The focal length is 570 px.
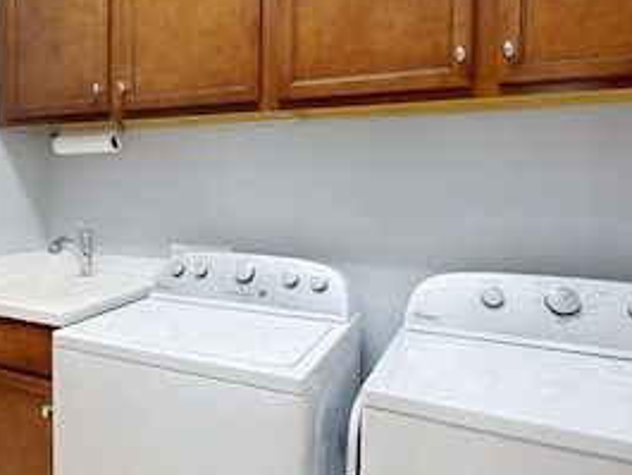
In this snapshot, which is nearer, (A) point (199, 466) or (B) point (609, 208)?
(A) point (199, 466)

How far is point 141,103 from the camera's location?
5.45ft

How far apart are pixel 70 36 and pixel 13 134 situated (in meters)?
0.48

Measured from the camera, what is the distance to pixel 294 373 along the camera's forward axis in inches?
47.6

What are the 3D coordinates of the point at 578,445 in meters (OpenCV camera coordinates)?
(0.38, 0.32, 1.08)

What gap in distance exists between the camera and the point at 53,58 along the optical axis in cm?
171

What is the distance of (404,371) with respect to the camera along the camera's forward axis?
1.30 meters

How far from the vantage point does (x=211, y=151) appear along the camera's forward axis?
77.4 inches

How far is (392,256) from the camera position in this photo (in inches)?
72.8

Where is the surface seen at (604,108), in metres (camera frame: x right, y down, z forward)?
(0.67, -0.33, 1.69)

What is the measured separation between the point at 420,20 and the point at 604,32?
35 cm

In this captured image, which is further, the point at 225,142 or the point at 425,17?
the point at 225,142

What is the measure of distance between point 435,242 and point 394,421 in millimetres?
767

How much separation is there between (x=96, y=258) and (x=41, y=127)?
55 centimetres

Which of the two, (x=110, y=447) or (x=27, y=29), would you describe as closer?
(x=110, y=447)

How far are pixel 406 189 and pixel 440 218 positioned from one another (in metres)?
0.12

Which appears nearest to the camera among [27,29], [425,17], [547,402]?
[547,402]

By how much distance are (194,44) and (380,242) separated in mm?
814

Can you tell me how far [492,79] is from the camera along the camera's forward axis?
4.74 feet

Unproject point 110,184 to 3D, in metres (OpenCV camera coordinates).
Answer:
(-0.79, -0.20, 2.06)

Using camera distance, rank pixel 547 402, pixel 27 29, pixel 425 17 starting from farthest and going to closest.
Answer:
pixel 27 29, pixel 425 17, pixel 547 402

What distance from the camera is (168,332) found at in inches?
55.6

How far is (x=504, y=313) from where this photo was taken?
1599 mm
